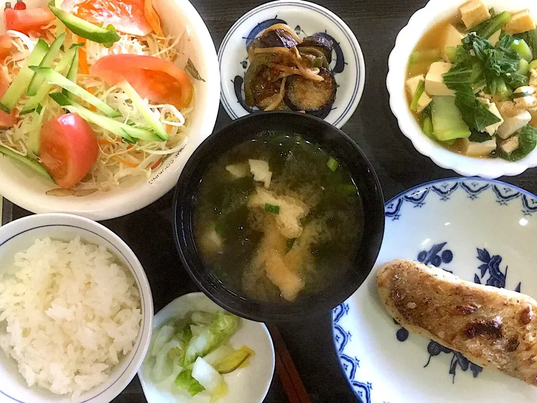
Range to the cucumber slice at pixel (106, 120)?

34.8 cm

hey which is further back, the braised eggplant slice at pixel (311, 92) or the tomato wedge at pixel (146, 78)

The braised eggplant slice

